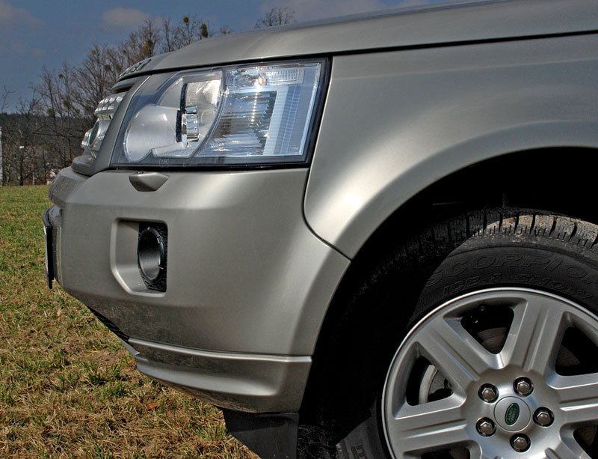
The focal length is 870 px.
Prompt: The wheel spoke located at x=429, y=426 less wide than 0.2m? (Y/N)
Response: Y

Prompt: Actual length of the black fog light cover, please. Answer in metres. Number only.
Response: 0.13

